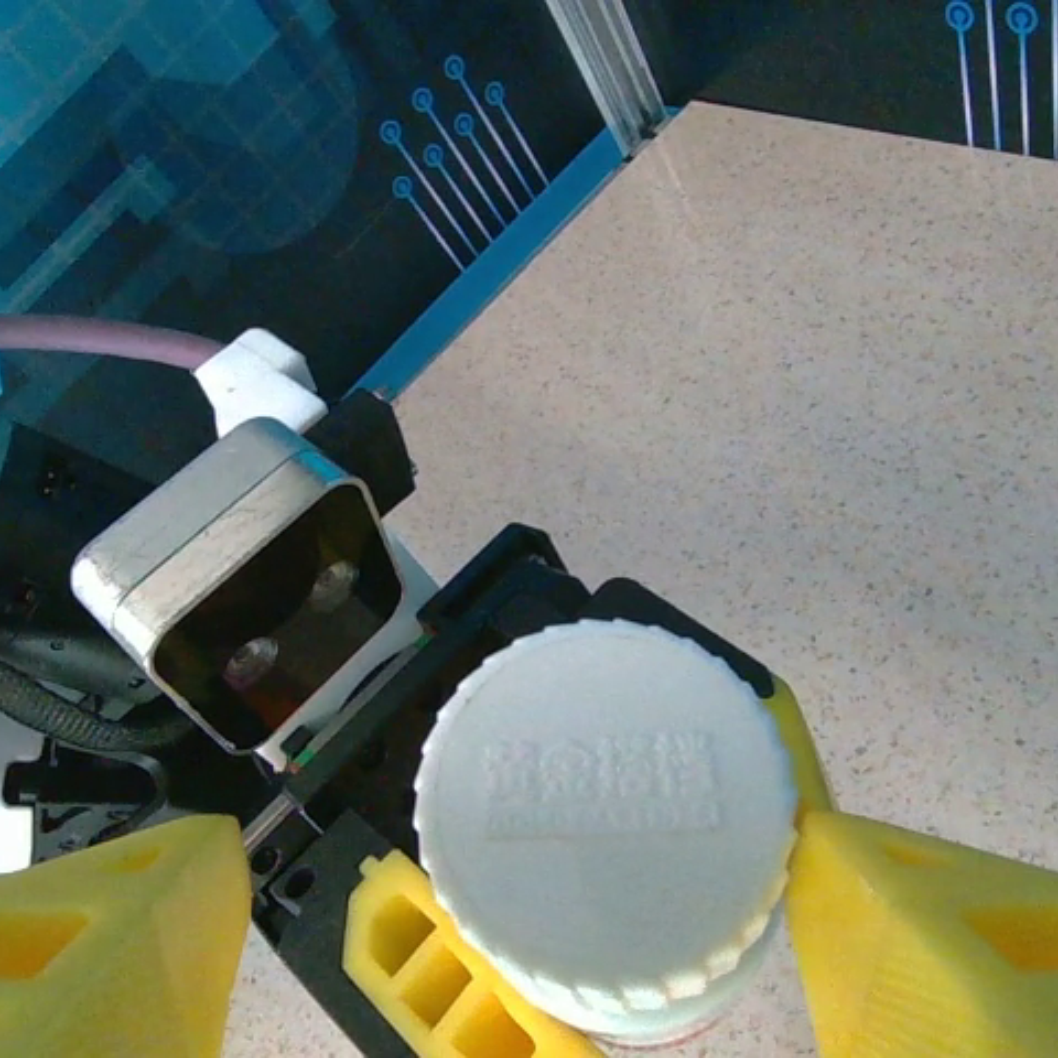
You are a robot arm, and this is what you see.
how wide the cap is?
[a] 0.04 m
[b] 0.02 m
a
